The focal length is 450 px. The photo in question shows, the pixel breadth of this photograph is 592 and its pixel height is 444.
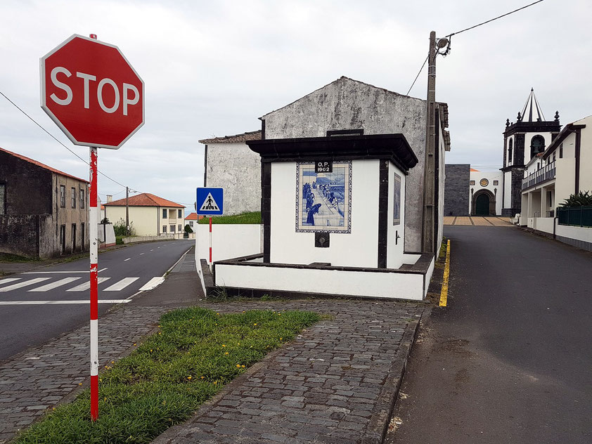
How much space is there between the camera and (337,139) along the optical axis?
10.4 m

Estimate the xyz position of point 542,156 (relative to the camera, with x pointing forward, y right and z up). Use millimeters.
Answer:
(40375, 22224, 5929)

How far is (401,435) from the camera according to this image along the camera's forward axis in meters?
3.99

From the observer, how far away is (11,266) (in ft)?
77.8

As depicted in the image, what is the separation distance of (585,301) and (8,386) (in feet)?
35.0

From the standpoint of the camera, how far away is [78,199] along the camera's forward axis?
117 ft

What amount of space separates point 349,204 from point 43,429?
8094 mm

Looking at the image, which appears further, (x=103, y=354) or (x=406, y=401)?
(x=103, y=354)

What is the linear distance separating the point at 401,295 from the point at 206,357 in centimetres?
514

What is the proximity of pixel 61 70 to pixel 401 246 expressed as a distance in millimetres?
10688

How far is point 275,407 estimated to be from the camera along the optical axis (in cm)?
416

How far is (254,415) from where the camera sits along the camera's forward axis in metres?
3.99

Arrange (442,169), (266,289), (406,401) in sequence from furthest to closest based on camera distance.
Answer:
(442,169) > (266,289) > (406,401)

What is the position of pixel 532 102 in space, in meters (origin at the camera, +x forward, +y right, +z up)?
(58.59, 30.96, 15.69)

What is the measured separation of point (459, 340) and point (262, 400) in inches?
158

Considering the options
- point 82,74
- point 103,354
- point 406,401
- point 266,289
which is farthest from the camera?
point 266,289

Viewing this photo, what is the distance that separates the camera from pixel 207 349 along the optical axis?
5.95 metres

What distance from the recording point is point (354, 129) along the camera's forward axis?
1684 centimetres

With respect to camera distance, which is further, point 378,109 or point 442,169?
point 442,169

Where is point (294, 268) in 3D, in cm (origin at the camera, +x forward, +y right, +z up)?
(1003, -4, -103)

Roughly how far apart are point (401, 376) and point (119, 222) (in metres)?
72.5

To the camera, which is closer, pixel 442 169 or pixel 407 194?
pixel 407 194

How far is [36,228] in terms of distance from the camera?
27.3 meters
